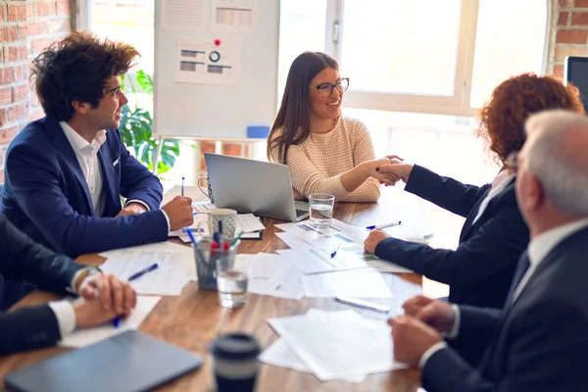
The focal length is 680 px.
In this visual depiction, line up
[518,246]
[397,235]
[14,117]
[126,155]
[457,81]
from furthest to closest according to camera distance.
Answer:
[457,81] > [14,117] > [126,155] > [397,235] > [518,246]

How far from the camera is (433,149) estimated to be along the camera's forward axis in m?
4.07

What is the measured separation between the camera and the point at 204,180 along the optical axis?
332cm

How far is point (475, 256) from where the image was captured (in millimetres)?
1656

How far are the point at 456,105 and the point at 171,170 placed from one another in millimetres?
1647

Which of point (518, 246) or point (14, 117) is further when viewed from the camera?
point (14, 117)

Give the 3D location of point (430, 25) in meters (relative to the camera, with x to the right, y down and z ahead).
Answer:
(0.71, -0.88, 3.53)

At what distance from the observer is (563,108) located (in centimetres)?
172

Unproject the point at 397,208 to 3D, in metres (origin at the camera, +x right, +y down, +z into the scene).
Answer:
(0.36, 0.04, 2.40)

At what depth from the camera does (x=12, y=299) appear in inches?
75.5

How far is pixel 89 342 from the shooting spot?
4.18ft

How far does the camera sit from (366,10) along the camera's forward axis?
3.58m

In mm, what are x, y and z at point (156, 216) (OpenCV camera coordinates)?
(-381, 56, 1888)

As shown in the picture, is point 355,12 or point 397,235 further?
point 355,12

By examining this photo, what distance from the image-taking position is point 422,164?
161 inches

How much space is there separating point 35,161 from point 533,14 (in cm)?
258

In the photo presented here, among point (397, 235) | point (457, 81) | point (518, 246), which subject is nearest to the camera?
point (518, 246)

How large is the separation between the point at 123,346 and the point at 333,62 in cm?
175

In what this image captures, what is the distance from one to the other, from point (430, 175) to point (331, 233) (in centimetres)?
40

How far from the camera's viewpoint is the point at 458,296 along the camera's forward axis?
1791 mm

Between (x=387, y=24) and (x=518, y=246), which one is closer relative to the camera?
(x=518, y=246)

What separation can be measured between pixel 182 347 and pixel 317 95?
1.57 meters

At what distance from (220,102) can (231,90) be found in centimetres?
8
